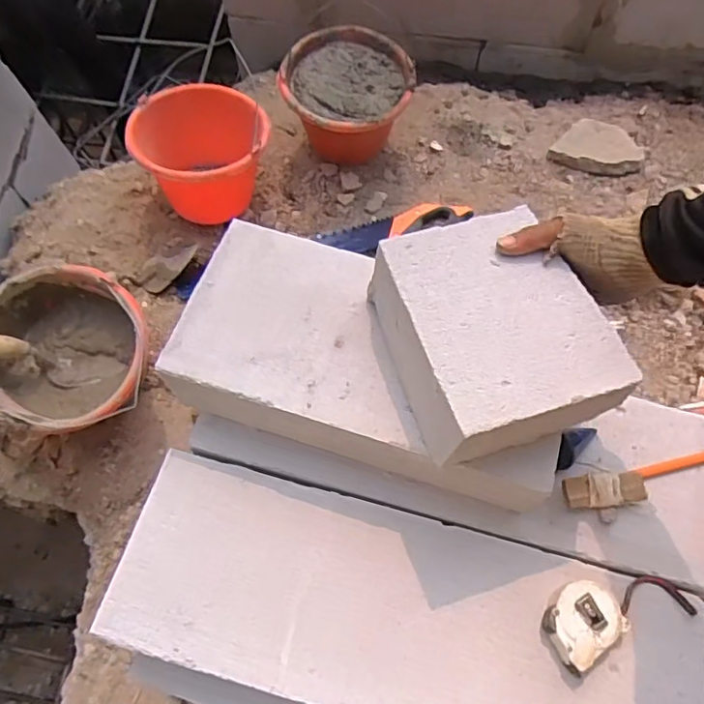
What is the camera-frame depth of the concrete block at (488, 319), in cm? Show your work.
Edge pixels: (461, 222), (543, 437)
True size across the line of sight ≈ 21.8 cm
Apparent size = sqrt((543 - 461)^2 + (437 - 222)^2) = 230 px
Focal length ≈ 580 px
Depth = focal length * true size / apparent size = 580 * 21.8 / 230 = 55.0 cm
